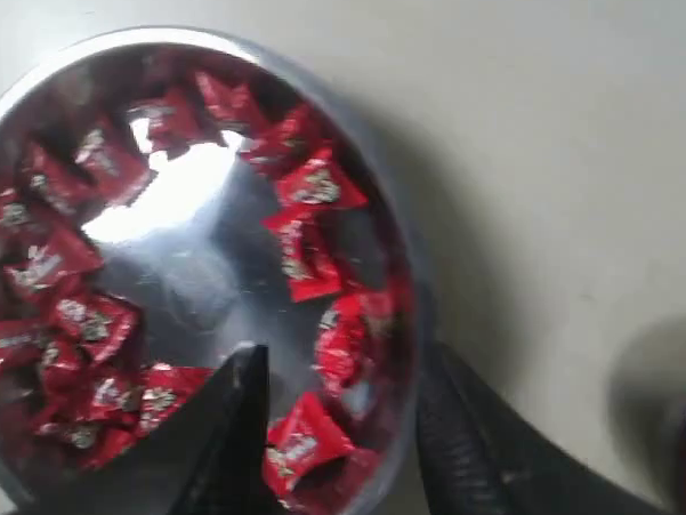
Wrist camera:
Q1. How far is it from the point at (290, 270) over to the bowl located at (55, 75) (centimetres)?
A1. about 13.3 cm

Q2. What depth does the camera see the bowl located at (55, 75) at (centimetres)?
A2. about 24.5 cm

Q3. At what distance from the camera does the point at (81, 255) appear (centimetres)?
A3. about 28.1 cm

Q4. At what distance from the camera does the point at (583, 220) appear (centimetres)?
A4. about 22.9 cm

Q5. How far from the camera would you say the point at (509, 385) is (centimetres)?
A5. about 23.9 cm

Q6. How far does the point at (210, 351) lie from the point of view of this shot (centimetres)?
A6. about 27.1 cm

